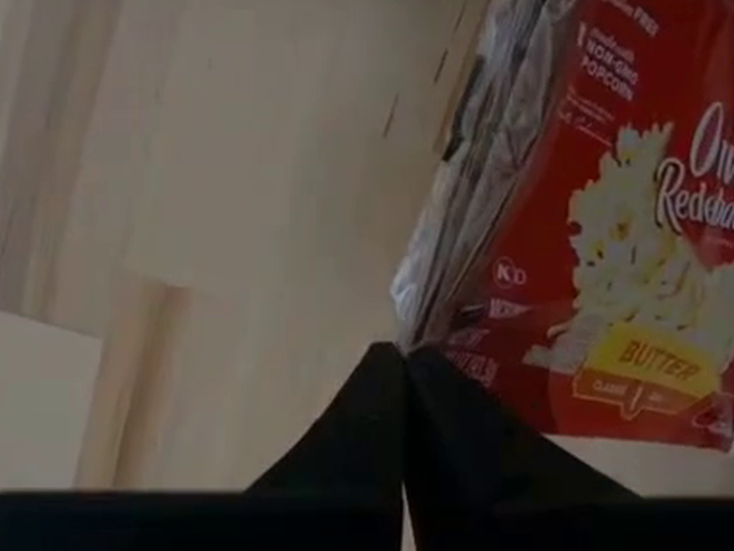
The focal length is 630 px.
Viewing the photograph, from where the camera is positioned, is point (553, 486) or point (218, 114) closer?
point (553, 486)

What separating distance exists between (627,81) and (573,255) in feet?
0.119

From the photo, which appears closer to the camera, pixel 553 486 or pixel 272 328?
pixel 553 486

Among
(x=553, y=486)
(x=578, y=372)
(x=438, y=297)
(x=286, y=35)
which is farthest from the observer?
(x=286, y=35)

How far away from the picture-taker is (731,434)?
209mm

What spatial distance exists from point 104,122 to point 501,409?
0.167m

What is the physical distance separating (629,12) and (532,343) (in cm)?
6.8

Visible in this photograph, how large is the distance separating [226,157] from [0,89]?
2.93 inches

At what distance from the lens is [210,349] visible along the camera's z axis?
20.9cm

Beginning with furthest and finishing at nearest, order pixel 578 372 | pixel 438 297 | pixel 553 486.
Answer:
pixel 578 372, pixel 438 297, pixel 553 486

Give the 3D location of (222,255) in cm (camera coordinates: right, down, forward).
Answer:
(-4.8, -0.7, 20.4)

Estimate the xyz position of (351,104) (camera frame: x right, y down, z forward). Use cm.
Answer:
(-0.5, -5.4, 19.6)

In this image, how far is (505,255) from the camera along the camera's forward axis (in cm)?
11.9

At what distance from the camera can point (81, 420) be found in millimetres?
213

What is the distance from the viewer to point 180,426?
214mm

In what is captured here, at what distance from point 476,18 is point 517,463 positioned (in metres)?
0.162

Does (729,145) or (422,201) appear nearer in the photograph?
(729,145)

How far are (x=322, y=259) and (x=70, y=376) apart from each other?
96mm

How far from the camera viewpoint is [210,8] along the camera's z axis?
191mm

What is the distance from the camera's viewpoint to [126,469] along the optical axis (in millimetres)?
216

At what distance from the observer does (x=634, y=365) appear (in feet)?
0.508

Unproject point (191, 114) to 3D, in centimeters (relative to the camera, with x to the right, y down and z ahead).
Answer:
(-5.6, -5.1, 19.6)

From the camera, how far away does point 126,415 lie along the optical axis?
0.698 feet
